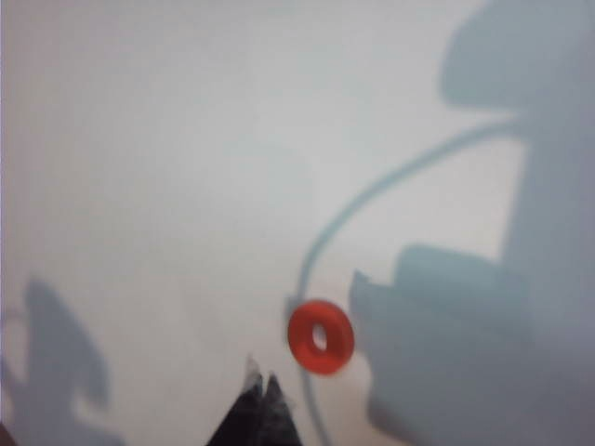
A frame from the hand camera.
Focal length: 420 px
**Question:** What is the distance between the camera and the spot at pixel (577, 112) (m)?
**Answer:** It's roughly 0.106 metres from the lens.

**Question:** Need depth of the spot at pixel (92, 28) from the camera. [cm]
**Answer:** Close to 21.1 centimetres.

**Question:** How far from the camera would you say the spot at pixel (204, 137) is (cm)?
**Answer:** 17.5 centimetres or so.

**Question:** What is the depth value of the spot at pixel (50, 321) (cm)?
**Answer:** The camera is 25.4 centimetres from the spot at pixel (50, 321).

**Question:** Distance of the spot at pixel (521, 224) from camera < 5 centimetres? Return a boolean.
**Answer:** false

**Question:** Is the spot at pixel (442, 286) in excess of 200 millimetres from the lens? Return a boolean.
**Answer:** false

